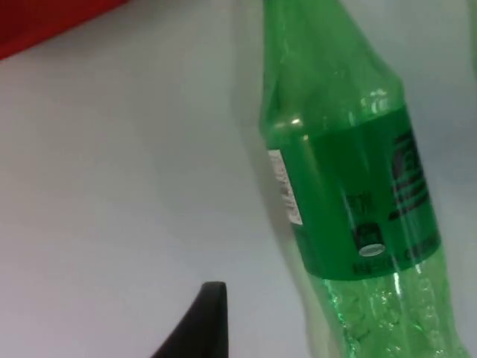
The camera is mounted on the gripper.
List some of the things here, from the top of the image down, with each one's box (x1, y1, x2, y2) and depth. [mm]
green plastic bottle: [261, 0, 469, 358], 178 mm
red object: [0, 0, 128, 60], 200 mm

